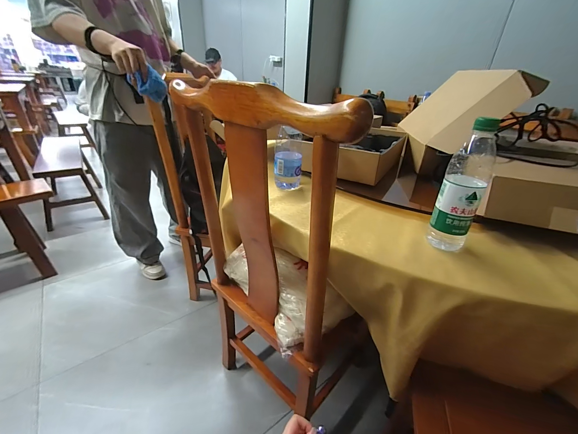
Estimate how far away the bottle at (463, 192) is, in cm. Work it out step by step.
Edges: (488, 117), (442, 250)
Real size ~ 24.3 cm
Size in the image = sqrt((488 - 442)**2 + (250 - 117)**2) = 141 px
Focal length ~ 260 px
Distance from the camera = focal length * real size / size in the image = 260 * 24.3 / 141 = 44.8 cm
